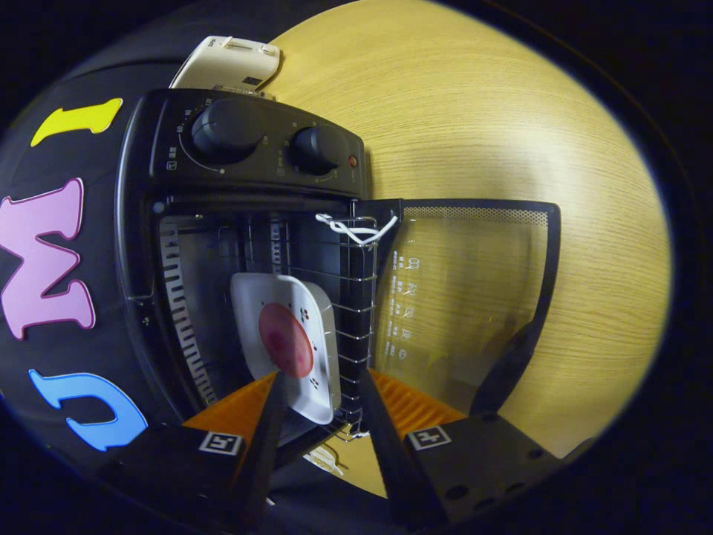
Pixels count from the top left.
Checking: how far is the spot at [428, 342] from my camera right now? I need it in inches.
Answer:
7.5 inches
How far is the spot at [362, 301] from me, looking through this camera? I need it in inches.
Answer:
6.3 inches
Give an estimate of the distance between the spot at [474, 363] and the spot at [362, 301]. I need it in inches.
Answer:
4.6 inches
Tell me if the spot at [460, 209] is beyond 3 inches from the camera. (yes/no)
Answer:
Yes
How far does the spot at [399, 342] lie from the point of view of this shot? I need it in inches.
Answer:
8.0 inches
